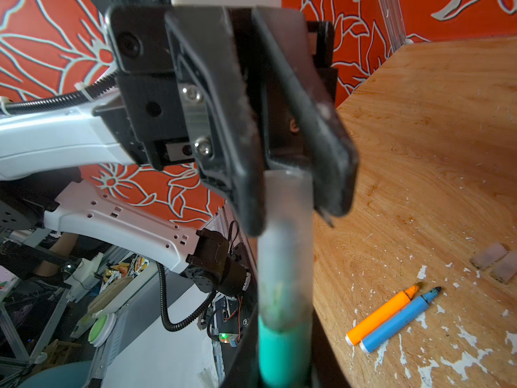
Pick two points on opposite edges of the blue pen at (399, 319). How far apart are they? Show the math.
Physical span ≈ 12.6 cm
Endpoints: (362, 349), (441, 287)
Span in pixels = √((441 − 362)² + (349 − 287)²) = 100 px
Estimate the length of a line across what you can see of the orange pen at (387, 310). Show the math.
Physical span ≈ 12.4 cm
Endpoints: (347, 342), (421, 283)
Span in pixels = √((421 − 347)² + (342 − 283)²) = 95 px
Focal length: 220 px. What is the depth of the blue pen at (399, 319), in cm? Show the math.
Distance = focal length × physical span ÷ span in pixels = 220 × 12.6 ÷ 100 = 27.7 cm
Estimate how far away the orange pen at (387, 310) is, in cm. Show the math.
Distance = focal length × physical span ÷ span in pixels = 220 × 12.4 ÷ 95 = 28.7 cm
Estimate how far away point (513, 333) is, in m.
0.223
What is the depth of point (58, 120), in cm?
20.5
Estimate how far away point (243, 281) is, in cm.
44.4
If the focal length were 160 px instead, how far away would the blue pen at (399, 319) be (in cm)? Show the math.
Distance = focal length × physical span ÷ span in pixels = 160 × 12.6 ÷ 100 = 20.2 cm
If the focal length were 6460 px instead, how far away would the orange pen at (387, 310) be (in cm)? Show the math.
Distance = focal length × physical span ÷ span in pixels = 6460 × 12.4 ÷ 95 = 843.2 cm
